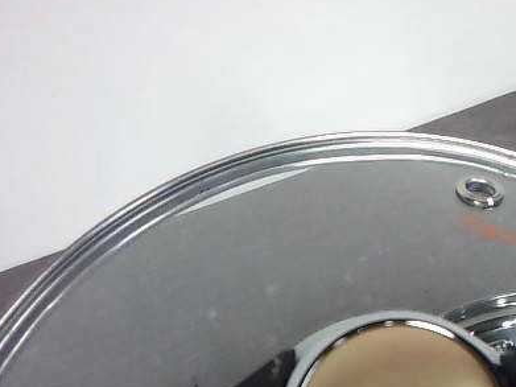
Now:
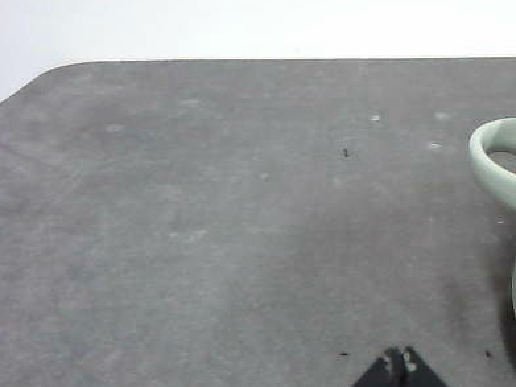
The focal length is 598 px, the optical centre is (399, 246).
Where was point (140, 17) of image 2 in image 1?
out of view
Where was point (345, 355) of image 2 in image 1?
out of view
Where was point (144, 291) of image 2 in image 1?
out of view
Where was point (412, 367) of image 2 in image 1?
on the gripper
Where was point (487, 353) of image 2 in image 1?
out of view
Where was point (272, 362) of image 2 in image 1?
out of view
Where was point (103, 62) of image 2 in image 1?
out of view
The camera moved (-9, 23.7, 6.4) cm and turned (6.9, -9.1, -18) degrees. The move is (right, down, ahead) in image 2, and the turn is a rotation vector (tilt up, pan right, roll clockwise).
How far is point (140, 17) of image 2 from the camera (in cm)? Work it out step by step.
Same point in image 1: out of view, so can't triangulate
Depth ≈ 69.9 cm
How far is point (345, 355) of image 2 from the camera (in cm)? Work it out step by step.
Same point in image 1: out of view, so can't triangulate
Depth ≈ 30.3 cm
